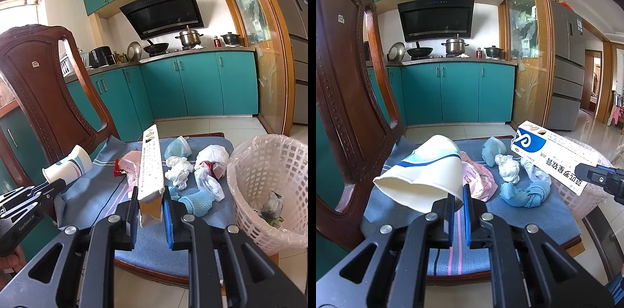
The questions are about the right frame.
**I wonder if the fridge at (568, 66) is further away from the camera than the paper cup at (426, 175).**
Yes.

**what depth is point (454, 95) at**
Approximately 148.3 cm.

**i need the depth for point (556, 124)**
Approximately 166.9 cm.

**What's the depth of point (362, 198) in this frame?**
Approximately 18.1 cm.

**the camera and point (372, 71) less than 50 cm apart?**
No.

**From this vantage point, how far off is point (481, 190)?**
Approximately 27.0 cm.

